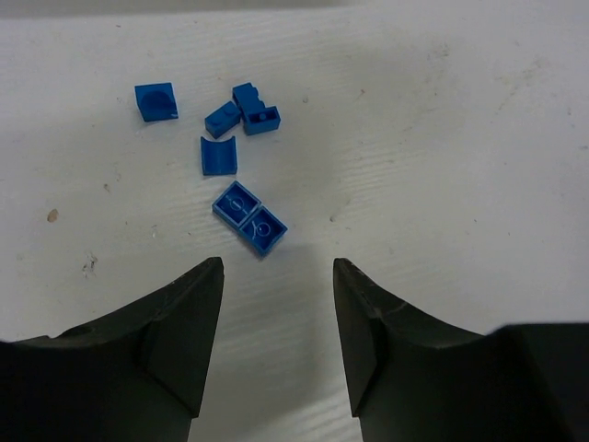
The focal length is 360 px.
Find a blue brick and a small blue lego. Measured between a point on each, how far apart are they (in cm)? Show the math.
Blue brick: pixel (236, 203), depth ≈ 16.3 cm
Small blue lego: pixel (225, 117), depth ≈ 16.7 cm
Offset in the image plane ≈ 4.0 cm
Depth offset = 16.7 - 16.3 = 0.4 cm
Distance = √(offset in the image plane² + depth offset²) = √(4.0² + 0.4²) = 4.0 cm
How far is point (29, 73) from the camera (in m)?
0.162
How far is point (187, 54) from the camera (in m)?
0.179
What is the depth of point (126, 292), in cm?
15.2
